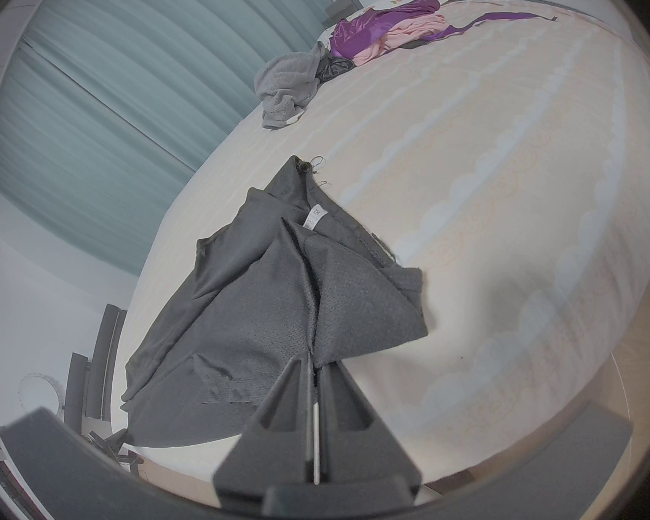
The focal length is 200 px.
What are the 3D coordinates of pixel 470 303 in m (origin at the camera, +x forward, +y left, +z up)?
(0.084, -0.071, -0.022)

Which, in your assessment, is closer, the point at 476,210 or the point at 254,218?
the point at 476,210

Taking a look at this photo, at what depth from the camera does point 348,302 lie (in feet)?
0.33

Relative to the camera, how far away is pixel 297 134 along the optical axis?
296 mm

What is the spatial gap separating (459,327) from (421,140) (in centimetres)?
14.9

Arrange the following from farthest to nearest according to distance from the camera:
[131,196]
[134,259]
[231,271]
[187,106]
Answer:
[134,259], [131,196], [187,106], [231,271]

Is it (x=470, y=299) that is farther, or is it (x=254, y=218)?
(x=254, y=218)

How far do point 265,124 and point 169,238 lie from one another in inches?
21.16

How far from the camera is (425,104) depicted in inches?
6.27

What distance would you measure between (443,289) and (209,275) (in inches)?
9.42

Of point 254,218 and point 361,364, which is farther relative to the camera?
point 254,218

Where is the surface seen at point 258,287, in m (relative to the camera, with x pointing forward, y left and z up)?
(0.152, 0.053, -0.023)

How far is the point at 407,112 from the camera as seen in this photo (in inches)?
6.70

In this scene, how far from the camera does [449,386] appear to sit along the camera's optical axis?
73 millimetres

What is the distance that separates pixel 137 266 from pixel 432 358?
2.81 metres

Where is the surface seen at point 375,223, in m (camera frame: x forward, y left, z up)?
(0.139, -0.037, 0.026)

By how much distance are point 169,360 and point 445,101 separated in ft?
1.51

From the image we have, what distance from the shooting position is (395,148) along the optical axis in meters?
0.16

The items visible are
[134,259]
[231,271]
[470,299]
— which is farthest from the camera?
[134,259]

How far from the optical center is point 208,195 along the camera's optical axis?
0.47 m

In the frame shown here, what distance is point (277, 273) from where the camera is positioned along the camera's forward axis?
144 millimetres

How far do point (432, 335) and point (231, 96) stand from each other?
169.0cm

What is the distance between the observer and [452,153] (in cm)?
12.2
